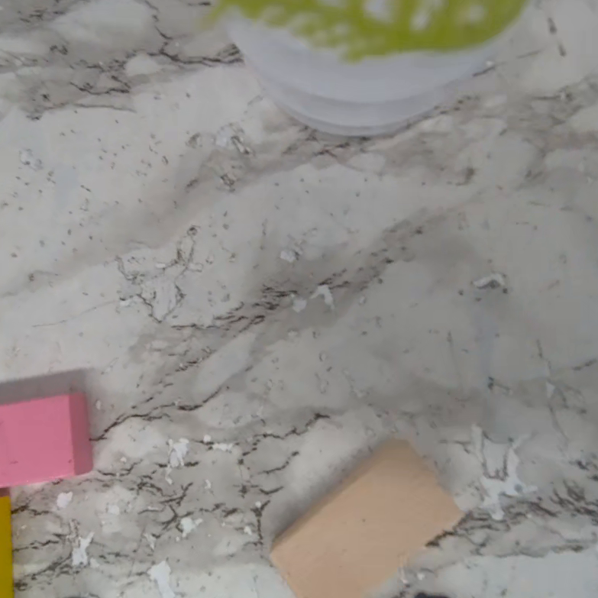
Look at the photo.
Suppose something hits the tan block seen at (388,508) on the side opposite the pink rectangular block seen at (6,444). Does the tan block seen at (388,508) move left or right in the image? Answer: left
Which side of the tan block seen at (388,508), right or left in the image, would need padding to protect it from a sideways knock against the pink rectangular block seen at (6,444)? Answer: left
